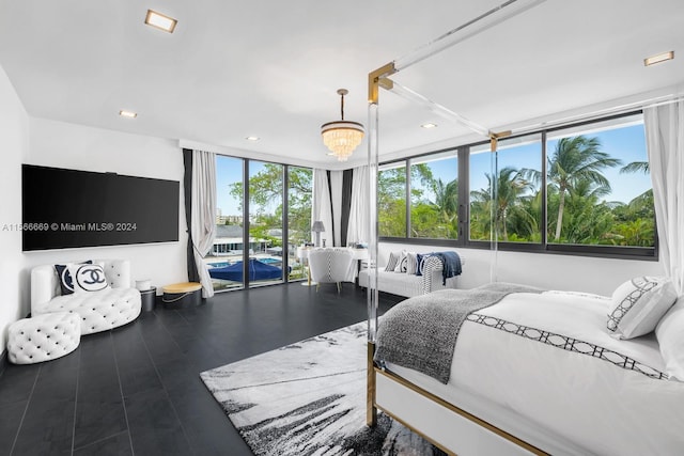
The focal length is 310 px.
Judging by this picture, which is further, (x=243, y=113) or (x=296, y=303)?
(x=296, y=303)

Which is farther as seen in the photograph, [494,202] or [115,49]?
[494,202]

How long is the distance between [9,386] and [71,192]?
90.5 inches

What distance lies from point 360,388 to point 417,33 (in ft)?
8.19

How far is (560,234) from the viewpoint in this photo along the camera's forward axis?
387 centimetres

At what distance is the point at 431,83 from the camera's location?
2834 mm

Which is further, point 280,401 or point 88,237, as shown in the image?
point 88,237

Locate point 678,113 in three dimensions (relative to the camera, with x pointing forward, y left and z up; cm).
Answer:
(268, -287, 98)

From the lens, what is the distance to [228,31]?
2074mm

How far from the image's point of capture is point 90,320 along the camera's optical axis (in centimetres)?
326

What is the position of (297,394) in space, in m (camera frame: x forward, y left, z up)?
(2.21, 0.31, -1.17)

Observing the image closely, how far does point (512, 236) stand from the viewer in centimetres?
425

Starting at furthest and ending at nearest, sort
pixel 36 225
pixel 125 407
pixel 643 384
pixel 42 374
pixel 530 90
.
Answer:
pixel 36 225
pixel 530 90
pixel 42 374
pixel 125 407
pixel 643 384

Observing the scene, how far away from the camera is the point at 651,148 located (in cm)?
294

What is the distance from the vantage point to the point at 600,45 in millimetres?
2209

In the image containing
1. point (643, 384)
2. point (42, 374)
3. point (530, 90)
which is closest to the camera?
point (643, 384)

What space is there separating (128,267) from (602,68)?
5.41 meters

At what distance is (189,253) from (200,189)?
1.02m

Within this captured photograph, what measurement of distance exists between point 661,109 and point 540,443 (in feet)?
10.9

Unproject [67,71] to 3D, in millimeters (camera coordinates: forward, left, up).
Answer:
(2600, 2271, 1301)

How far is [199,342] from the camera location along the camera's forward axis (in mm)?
3127

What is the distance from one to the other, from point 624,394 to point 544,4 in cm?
203

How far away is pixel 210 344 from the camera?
308cm
